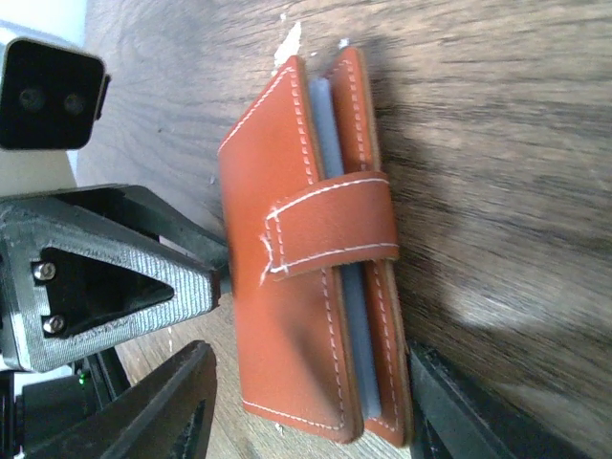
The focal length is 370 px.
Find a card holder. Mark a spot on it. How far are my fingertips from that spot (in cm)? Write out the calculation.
Where the fingertips would meet: pixel (310, 364), depth ≈ 9.5 cm
Card holder: pixel (298, 224), depth ≈ 9.8 cm
Forward = object depth − fingertip depth = 9.8 − 9.5 = 0.3 cm
Right of the fingertips ≈ -0.3 cm
Down from the fingertips ≈ -3.6 cm
Straight-line distance = √(forward² + right² + down²) = √(0.3² + (-0.3)² + (-3.6)²) = 3.6 cm
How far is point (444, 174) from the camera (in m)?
0.09
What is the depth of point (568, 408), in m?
0.07
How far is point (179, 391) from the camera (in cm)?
7.3
